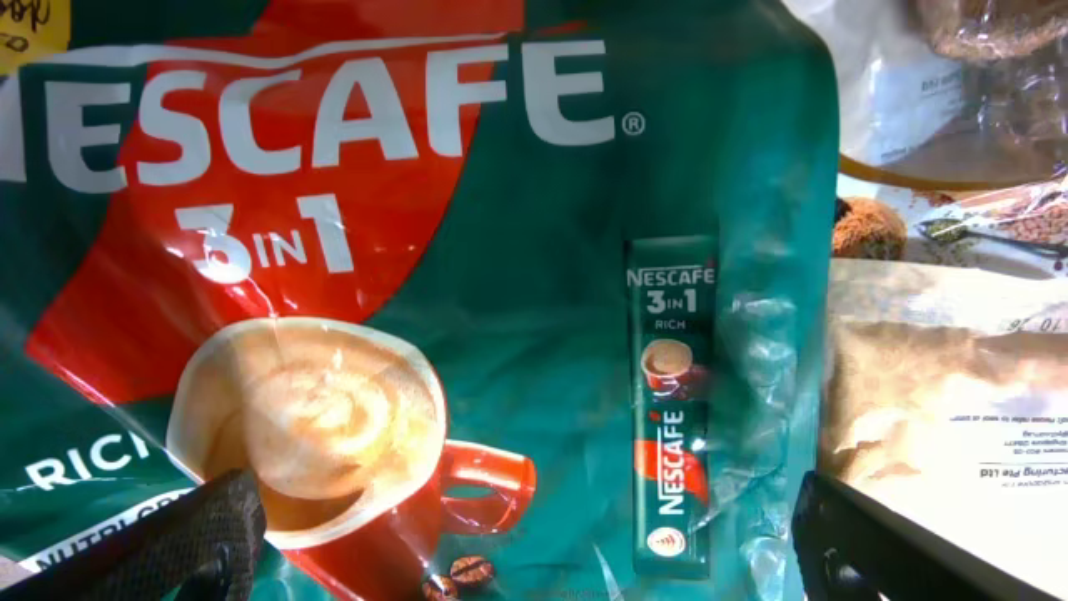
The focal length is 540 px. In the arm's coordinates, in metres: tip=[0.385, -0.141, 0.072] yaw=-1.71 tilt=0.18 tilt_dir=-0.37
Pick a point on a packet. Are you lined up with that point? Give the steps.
Packet: pixel (331, 197)
Going straight down, the gripper lands at: (525, 446)
Gap right in the image ≈ -0.034 m
Gap up in the image ≈ 0.051 m
Image right, in the arm's axes = (cos(yaw), sin(yaw)) = (cos(-1.71), sin(-1.71)) = (-0.139, -0.990)
Image up, in the arm's axes = (-sin(yaw), cos(yaw)) = (0.990, -0.139)
Move = gap right × image right + gap up × image up = -0.034 × (-0.139, -0.990) + 0.051 × (0.990, -0.139) = (0.055, 0.027) m
Target = tip + move = (0.385, -0.141) + (0.055, 0.027) = (0.440, -0.114) m
Length of the move = √(0.055² + 0.027²) = 0.061 m
Lined up (within 0.02 m)? 0.061 ≥ 0.02, so no
